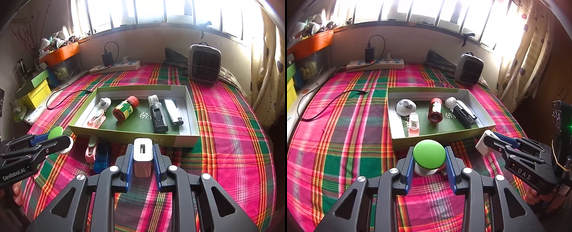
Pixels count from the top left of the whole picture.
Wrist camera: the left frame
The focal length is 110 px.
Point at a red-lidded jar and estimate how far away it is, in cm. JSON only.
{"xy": [125, 109], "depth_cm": 21.3}
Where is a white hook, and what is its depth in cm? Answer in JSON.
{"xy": [104, 103], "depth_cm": 24.7}
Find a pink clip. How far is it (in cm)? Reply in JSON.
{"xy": [97, 118], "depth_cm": 21.1}
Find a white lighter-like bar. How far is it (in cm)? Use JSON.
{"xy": [173, 112], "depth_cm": 21.6}
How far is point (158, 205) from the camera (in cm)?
11.3
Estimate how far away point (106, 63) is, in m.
0.466
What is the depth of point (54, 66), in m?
0.426
